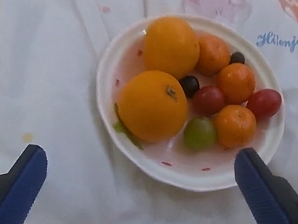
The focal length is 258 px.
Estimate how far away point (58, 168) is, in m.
0.195
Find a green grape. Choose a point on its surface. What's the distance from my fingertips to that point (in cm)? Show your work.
Where the fingertips would meet: pixel (139, 147), depth: about 13.1 cm
Green grape: pixel (199, 132), depth: about 22.3 cm
Forward = object depth - fingertip depth = 22.3 - 13.1 = 9.2 cm
Right of the fingertips: about 5.4 cm
Down from the fingertips: about 1.2 cm
Total distance = sqrt(forward^2 + right^2 + down^2) = sqrt(9.2^2 + 5.4^2 + 1.2^2) = 10.7 cm
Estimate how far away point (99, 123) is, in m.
0.224
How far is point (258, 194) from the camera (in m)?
0.080
